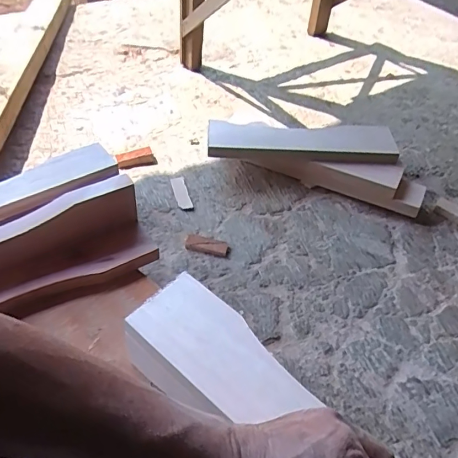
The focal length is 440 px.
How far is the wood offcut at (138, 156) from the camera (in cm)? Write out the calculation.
Endpoints: (117, 163), (153, 154)
True span: about 6.8 cm
Apparent span = sqrt((153 - 117)^2 + (163 - 154)^2) = 37 px
Depth = focal length * true span / apparent span = 440 * 6.8 / 37 = 80.9 cm
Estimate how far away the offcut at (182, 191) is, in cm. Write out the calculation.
Endpoints: (176, 177), (187, 210)
True span: about 6.0 cm
Apparent span = sqrt((187 - 176)^2 + (210 - 177)^2) = 35 px
Depth = focal length * true span / apparent span = 440 * 6.0 / 35 = 75.4 cm
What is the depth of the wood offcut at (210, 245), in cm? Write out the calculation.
Endpoints: (185, 240), (230, 251)
True span: about 7.2 cm
Apparent span = sqrt((230 - 185)^2 + (251 - 240)^2) = 46 px
Depth = focal length * true span / apparent span = 440 * 7.2 / 46 = 68.9 cm
